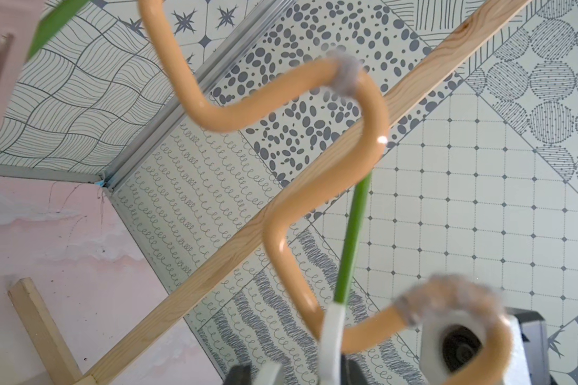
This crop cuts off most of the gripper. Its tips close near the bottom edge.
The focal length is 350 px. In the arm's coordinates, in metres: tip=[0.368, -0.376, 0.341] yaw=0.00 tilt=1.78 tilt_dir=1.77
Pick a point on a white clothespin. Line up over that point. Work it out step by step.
White clothespin: at (328, 368)
Where the gripper would land: (293, 384)
Gap right in the picture ~ -0.002 m
Gap up in the picture ~ -0.009 m (measured in the arm's xy plane; from this camera angle, the point appears above the landing spot)
Picture right, in the arm's axes = (cos(yaw), sin(yaw)) = (cos(0.00), sin(0.00)) = (1.000, 0.000)
Picture up, in the arm's axes = (-sin(yaw), cos(yaw)) = (0.000, 1.000)
Move = gap right * picture right + gap up * picture up = -0.002 * (1.000, 0.000) + (-0.009) * (0.000, 1.000) = (-0.002, -0.009) m
New position = tip + move = (0.368, -0.376) + (-0.002, -0.009) = (0.366, -0.385) m
Length of the move = sqrt((-0.002)**2 + (-0.009)**2) = 0.009 m
Already lined up (within 0.02 m)? 0.009 < 0.02, so yes
